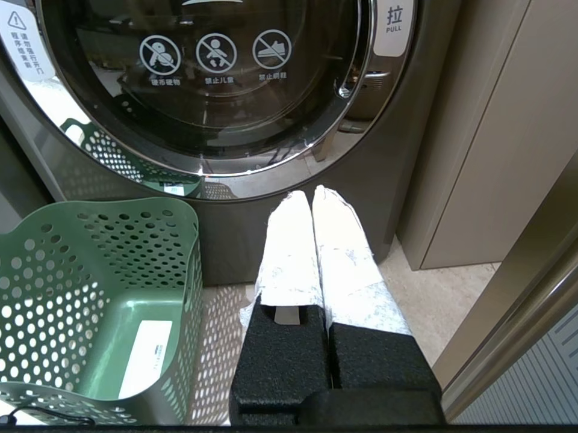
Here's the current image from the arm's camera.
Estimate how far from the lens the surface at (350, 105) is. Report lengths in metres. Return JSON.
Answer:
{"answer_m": 0.561}
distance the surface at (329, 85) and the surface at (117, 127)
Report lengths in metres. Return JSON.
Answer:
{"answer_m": 0.307}
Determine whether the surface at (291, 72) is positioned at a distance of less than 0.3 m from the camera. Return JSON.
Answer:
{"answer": false}
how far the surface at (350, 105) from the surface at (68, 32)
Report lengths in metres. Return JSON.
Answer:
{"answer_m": 0.371}
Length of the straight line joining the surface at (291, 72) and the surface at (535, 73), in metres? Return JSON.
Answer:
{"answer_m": 0.335}
